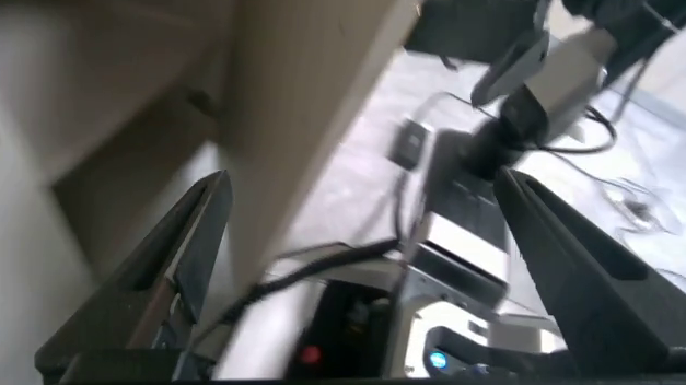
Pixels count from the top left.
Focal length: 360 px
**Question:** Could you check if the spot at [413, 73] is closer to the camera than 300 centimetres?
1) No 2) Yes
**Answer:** 2

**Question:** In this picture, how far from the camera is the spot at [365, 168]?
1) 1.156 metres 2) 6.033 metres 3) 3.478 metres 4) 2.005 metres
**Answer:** 1

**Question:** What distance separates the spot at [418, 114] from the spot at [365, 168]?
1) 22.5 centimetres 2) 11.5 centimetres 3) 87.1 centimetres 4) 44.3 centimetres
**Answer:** 4

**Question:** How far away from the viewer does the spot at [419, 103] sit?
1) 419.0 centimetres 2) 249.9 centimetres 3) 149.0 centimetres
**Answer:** 3

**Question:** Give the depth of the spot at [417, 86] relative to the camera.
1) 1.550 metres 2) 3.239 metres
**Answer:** 1

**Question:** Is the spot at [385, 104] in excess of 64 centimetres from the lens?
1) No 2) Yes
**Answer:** 2

